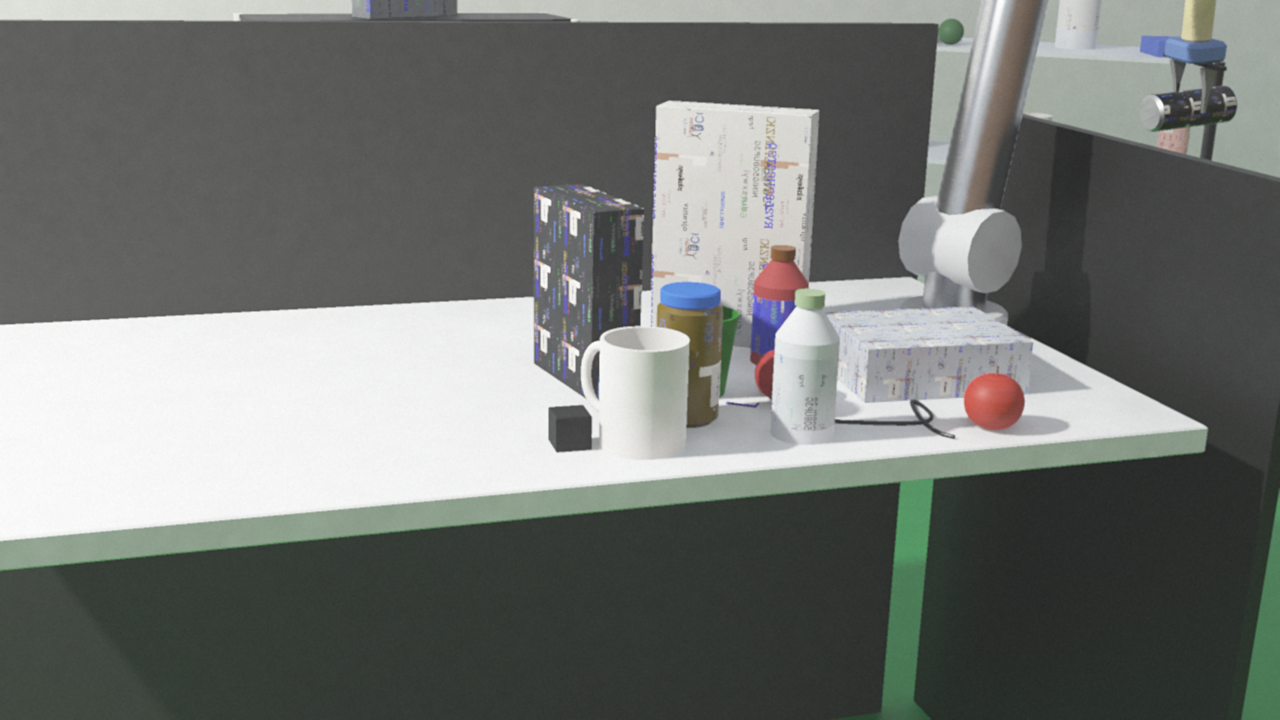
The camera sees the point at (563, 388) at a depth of 5.4 feet.
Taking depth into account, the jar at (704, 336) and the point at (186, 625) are 3.1 feet apart.
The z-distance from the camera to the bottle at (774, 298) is 5.6 feet.
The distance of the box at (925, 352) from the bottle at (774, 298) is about 0.6 feet.
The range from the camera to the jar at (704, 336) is 4.9 feet.
